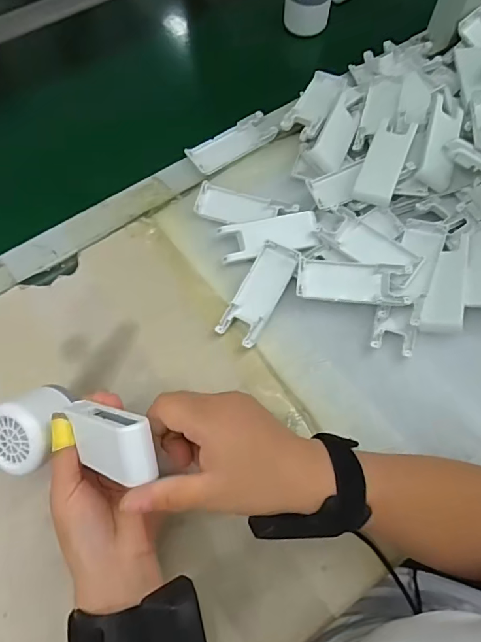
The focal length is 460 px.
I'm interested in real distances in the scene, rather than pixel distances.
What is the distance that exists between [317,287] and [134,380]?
19.3 centimetres

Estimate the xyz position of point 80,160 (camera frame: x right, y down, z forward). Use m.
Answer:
(-0.226, -0.227, 0.655)

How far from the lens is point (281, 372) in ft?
1.42

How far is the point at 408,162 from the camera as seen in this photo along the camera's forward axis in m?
0.47

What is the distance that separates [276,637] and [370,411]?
7.67 inches

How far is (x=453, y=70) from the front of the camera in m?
0.54

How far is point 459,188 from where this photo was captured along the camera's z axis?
465mm

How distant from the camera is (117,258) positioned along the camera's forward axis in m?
0.47

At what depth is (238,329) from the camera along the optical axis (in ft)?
1.45

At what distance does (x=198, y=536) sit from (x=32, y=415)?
16.4 cm

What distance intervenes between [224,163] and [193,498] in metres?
0.37

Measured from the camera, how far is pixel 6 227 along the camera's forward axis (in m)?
0.62

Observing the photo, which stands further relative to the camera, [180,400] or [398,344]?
[398,344]

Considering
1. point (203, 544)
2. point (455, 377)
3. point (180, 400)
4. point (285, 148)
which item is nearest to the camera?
point (180, 400)

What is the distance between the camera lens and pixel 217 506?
0.29m

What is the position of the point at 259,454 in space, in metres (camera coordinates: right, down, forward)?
(0.012, 0.085, 0.295)

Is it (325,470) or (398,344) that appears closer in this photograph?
(325,470)

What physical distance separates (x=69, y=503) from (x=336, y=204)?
0.35m

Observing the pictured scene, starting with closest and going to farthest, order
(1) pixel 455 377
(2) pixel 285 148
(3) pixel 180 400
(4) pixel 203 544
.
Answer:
(3) pixel 180 400, (4) pixel 203 544, (1) pixel 455 377, (2) pixel 285 148

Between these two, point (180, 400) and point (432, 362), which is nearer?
point (180, 400)

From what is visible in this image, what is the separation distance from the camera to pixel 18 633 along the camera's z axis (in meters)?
0.35

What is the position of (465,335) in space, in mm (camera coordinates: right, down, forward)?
(208, 13, 428)

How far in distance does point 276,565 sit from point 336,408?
0.14 m
